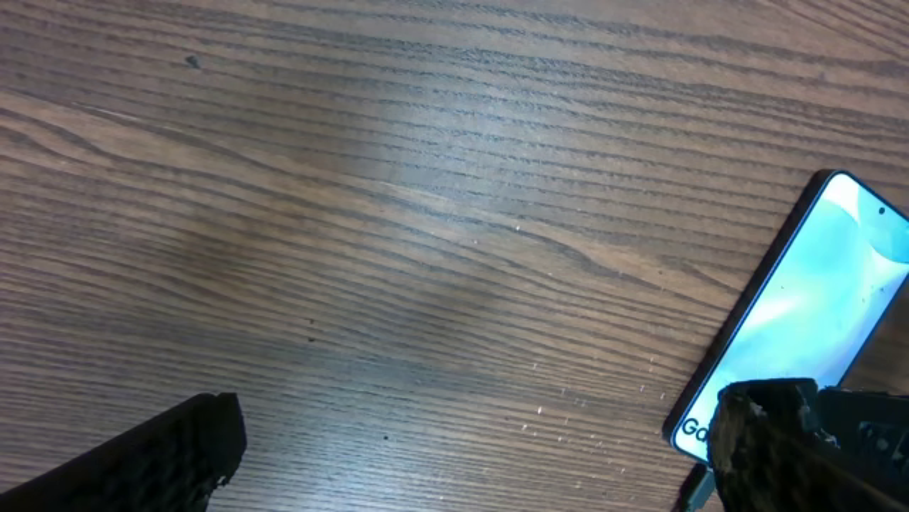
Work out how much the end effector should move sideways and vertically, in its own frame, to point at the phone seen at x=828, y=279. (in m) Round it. It's 0.19 m right and 0.04 m down.
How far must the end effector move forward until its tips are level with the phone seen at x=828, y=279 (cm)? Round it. Approx. 13 cm.
